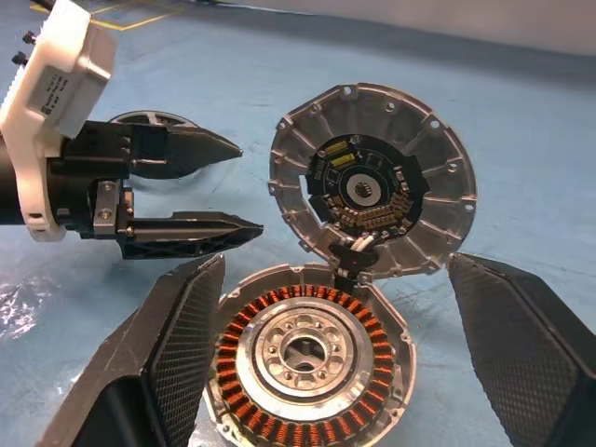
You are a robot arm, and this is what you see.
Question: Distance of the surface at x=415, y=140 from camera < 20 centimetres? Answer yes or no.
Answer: Yes.

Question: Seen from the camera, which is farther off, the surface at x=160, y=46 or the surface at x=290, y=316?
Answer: The surface at x=160, y=46.

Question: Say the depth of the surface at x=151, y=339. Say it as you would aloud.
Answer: Seven centimetres.

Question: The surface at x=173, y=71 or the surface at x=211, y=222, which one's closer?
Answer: The surface at x=211, y=222.

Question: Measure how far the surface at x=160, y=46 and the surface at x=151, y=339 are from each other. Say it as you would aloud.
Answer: Sixty-two centimetres.

